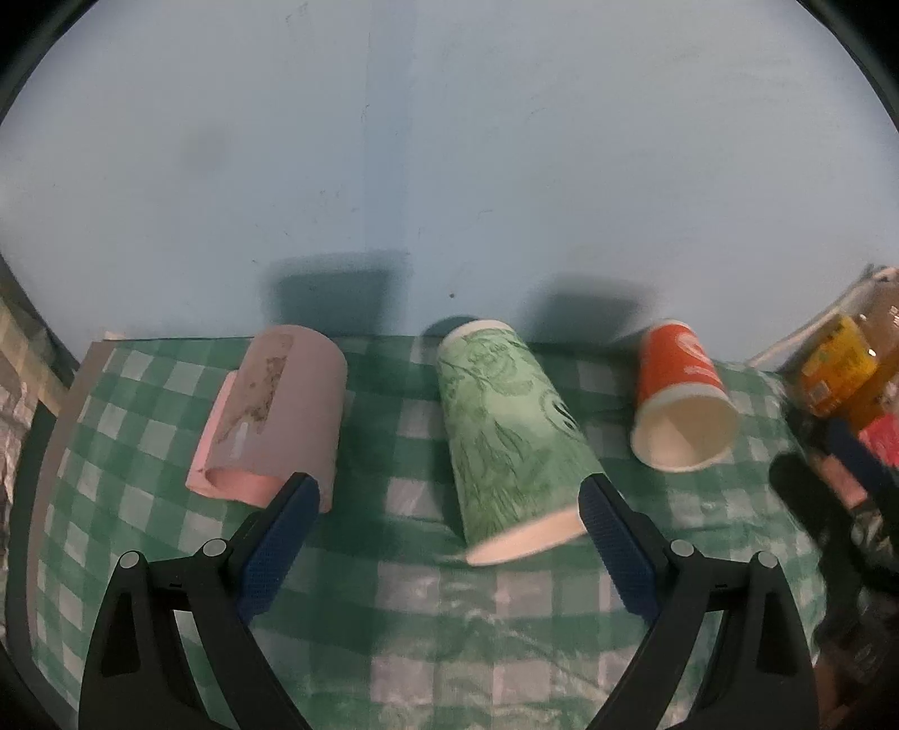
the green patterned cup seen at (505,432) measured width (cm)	6.5
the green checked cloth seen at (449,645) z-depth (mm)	149
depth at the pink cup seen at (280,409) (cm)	14.9
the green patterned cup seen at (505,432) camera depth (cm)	15.3
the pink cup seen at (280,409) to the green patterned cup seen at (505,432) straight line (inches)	4.1
